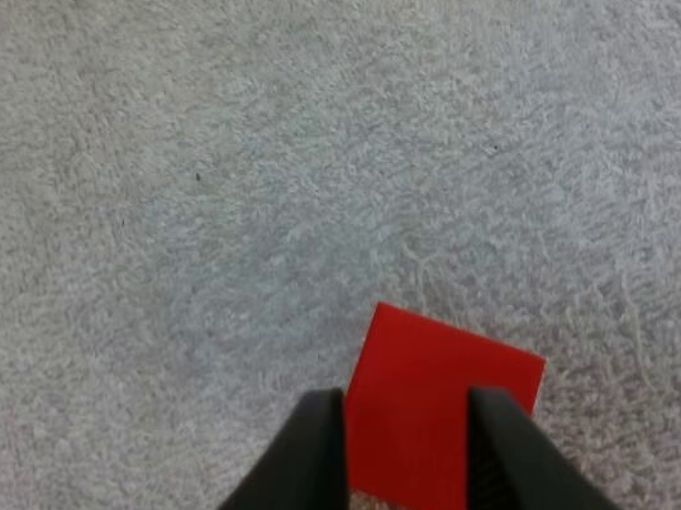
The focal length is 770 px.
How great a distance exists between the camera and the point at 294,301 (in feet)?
0.69

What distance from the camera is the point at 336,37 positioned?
23.7cm

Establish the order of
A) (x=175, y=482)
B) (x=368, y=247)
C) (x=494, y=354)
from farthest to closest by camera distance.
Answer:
(x=368, y=247) > (x=175, y=482) > (x=494, y=354)

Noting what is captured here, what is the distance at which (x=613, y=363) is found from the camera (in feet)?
0.68

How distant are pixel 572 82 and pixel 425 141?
0.164ft

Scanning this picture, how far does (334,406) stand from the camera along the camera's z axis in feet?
0.36

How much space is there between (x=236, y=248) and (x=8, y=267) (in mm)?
60

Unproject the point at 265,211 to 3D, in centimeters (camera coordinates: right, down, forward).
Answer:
(-2.1, -1.2, 21.9)

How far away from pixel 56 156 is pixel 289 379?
0.09 meters

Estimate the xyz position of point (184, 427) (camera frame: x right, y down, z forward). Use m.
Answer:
(-0.040, 0.044, 0.200)

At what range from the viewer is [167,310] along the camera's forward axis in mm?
209

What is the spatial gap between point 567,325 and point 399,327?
0.07 meters

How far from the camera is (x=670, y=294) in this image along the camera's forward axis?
0.21 metres

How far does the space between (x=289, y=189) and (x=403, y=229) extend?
0.114 ft

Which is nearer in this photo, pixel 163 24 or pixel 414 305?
pixel 414 305

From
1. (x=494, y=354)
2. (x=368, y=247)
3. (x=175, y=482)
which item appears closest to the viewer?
(x=494, y=354)

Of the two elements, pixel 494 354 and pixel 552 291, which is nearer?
pixel 494 354

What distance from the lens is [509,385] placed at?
162mm

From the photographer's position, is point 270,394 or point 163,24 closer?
point 270,394

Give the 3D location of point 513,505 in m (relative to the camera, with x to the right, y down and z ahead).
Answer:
(0.019, 0.027, 0.083)

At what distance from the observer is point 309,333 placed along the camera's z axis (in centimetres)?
20.9

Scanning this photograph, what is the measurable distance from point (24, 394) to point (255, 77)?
4.28 inches

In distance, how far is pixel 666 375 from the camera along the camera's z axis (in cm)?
20.8
